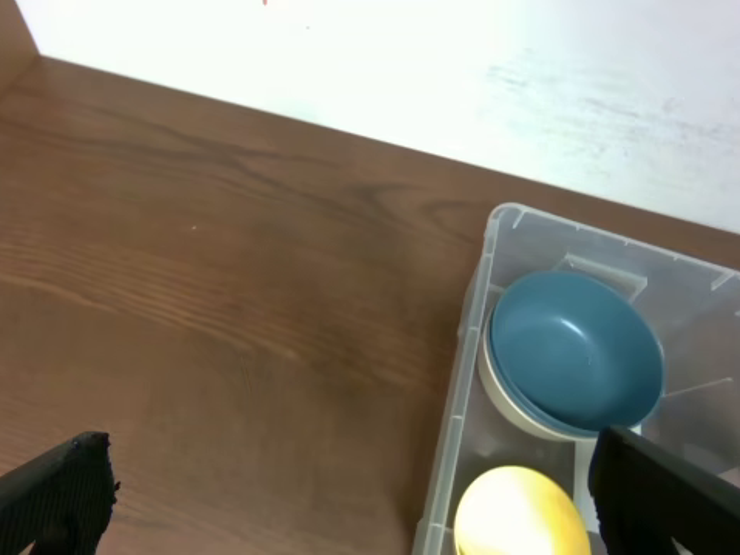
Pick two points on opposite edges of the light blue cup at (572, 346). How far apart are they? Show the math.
True size ≈ 16.0 cm
Edges: (572, 272), (572, 439)
Size in the image = 439 - 272 = 167 px
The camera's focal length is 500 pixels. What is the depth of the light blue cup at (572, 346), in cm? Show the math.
Distance = focal length · true size / size in the image = 500 · 16.0 / 167 = 47.9 cm
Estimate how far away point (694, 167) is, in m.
0.630
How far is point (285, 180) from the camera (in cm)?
66.7
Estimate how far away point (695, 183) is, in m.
0.648
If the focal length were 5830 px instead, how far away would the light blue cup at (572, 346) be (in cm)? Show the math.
Distance = focal length · true size / size in the image = 5830 · 16.0 / 167 = 558.6 cm
